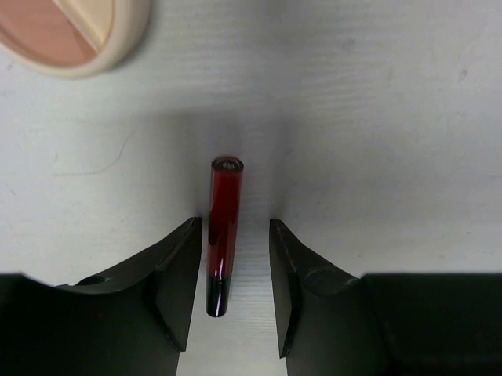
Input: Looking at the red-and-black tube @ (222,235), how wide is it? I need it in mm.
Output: 13 millimetres
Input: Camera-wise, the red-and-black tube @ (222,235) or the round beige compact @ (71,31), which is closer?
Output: the round beige compact
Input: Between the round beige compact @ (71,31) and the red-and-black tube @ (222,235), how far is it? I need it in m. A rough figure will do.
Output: 0.10 metres
